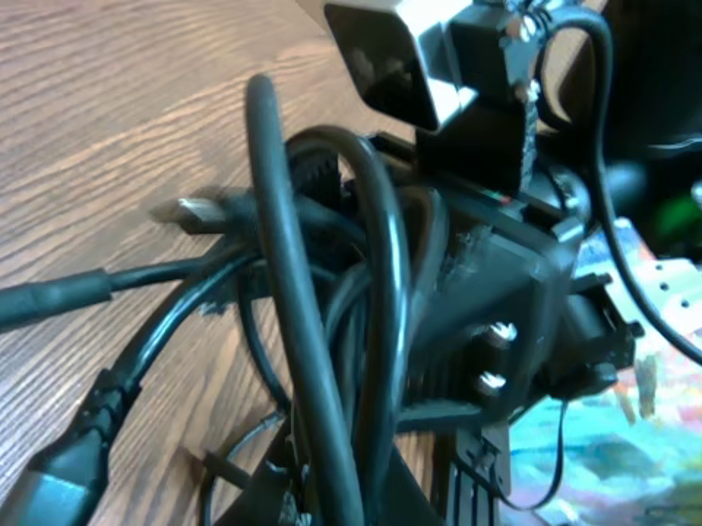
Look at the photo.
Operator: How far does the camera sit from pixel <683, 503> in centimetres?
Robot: ~129.0 centimeters
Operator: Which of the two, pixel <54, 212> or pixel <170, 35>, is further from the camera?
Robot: pixel <170, 35>
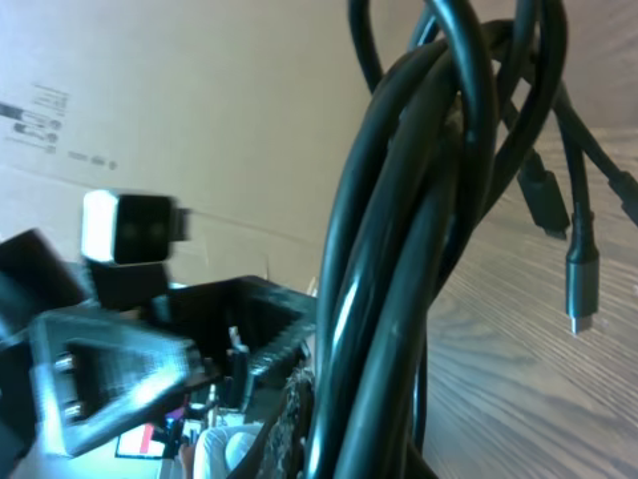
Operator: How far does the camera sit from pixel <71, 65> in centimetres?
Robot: ~79.3 centimeters
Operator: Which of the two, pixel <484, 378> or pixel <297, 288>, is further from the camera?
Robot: pixel <297, 288>
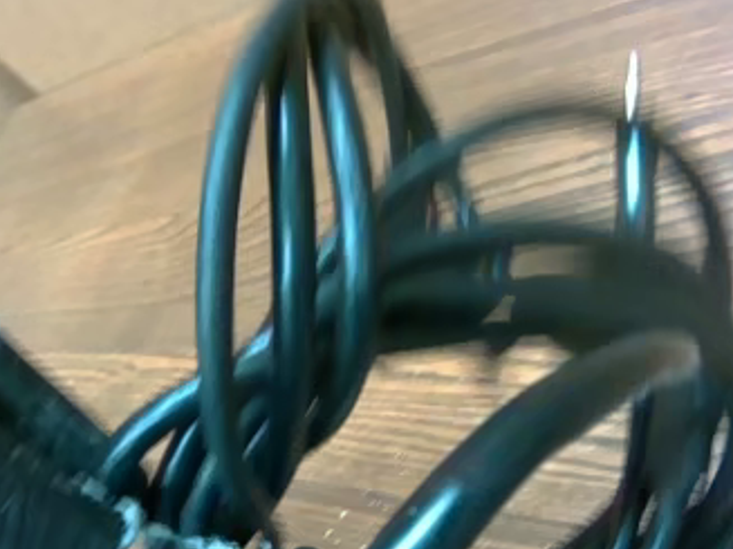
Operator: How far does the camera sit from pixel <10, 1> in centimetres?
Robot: ~77.4 centimeters
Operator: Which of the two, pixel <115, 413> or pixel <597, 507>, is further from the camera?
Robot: pixel <115, 413>
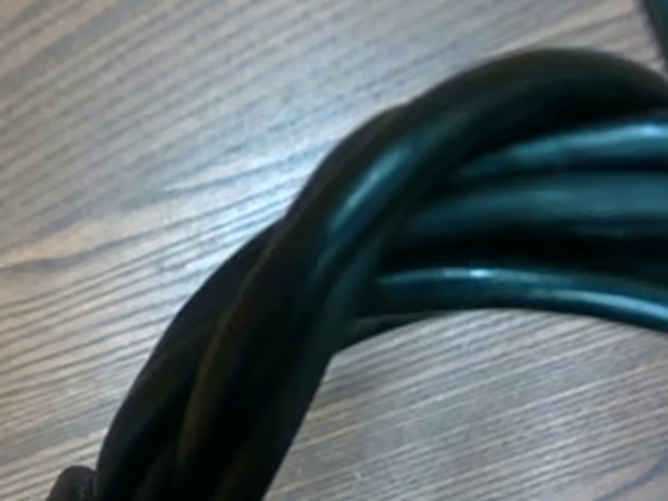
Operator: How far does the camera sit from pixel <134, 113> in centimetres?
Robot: ~31.6 centimeters
